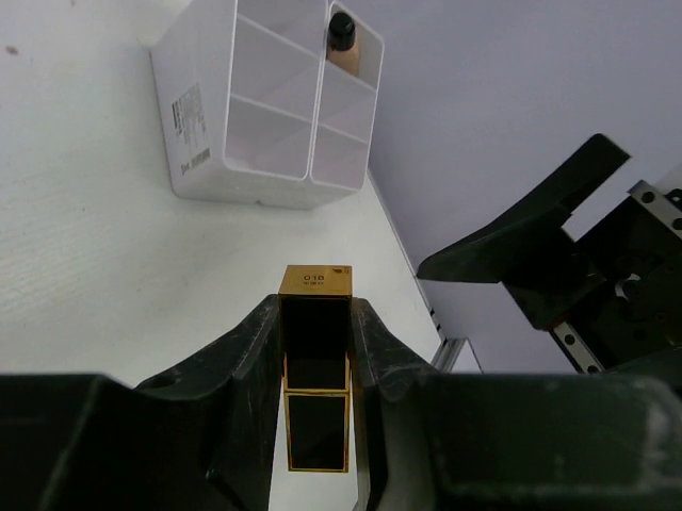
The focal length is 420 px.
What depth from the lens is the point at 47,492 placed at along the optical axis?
0.03m

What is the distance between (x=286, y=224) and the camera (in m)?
0.45

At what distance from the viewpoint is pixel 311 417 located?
146 millimetres

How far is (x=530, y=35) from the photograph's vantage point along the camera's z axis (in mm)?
516

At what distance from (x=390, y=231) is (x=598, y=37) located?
346mm

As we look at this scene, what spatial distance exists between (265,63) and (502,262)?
0.25 meters

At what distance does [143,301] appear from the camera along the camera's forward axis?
0.31 m

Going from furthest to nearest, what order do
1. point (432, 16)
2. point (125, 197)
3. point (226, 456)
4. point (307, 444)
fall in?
1. point (432, 16)
2. point (125, 197)
3. point (307, 444)
4. point (226, 456)

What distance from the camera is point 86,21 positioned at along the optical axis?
326 mm

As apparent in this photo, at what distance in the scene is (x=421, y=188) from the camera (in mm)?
657

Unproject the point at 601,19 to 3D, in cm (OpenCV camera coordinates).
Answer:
(31.1, -27.8, 47.9)

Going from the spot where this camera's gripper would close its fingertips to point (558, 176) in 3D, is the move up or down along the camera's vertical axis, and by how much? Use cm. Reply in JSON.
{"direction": "up", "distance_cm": 6.3}

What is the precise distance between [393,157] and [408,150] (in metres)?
0.03

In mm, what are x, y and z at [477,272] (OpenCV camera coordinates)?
(87, 7, 250)

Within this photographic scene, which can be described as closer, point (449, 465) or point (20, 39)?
point (449, 465)

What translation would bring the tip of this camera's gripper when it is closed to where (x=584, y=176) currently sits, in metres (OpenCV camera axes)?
(0.139, -0.061, 0.072)

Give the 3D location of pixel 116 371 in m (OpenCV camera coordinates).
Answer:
(-0.147, 0.076, 0.282)

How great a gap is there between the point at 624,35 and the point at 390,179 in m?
0.34

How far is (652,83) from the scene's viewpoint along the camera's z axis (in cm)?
48.1

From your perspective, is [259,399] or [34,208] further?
[34,208]

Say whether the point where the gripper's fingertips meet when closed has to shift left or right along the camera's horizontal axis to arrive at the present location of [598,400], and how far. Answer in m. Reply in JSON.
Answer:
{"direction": "right", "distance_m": 0.026}

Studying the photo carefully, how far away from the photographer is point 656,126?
49.4cm

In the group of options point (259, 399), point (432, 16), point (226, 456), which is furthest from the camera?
point (432, 16)

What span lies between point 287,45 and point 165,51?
10.5 centimetres

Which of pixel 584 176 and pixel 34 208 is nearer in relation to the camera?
pixel 584 176

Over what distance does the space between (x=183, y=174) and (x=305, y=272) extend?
0.23 metres

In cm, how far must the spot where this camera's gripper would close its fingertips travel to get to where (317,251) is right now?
33.4
